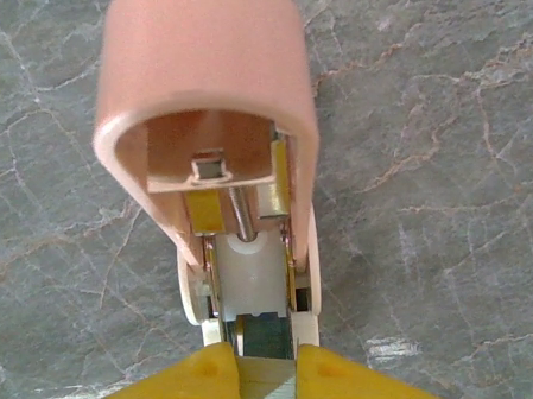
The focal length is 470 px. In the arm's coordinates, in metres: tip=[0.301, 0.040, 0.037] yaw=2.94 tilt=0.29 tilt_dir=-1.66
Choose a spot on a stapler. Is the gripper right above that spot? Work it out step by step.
Stapler: pixel (208, 93)
Going straight down, the gripper lands at: (273, 370)
Error right in the image ≈ -0.005 m
Error up in the image ≈ 0.052 m
Image right, in the arm's axes = (cos(yaw), sin(yaw)) = (cos(2.94), sin(2.94)) = (-0.980, 0.200)
Image up, in the arm's axes = (-sin(yaw), cos(yaw)) = (-0.200, -0.980)
Move = error right × image right + error up × image up = -0.005 × (-0.980, 0.200) + 0.052 × (-0.200, -0.980) = (-0.005, -0.052) m
Goal = tip + move = (0.301, 0.040) + (-0.005, -0.052) = (0.296, -0.012) m
Length of the move = √((-0.005)² + (-0.052)²) = 0.052 m
Lined up (within 0.02 m)? 0.052 ≥ 0.02, so no
